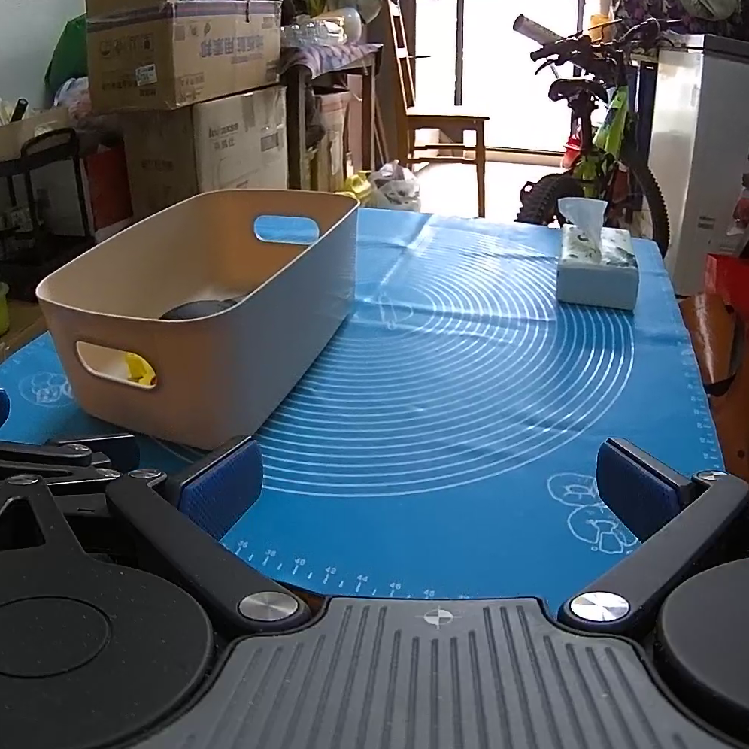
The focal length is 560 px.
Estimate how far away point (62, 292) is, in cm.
40.2
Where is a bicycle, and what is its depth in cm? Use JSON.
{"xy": [610, 168], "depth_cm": 126.8}
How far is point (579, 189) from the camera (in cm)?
113.3
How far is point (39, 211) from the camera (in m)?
1.243
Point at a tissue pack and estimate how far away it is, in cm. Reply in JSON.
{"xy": [592, 277], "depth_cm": 60.6}
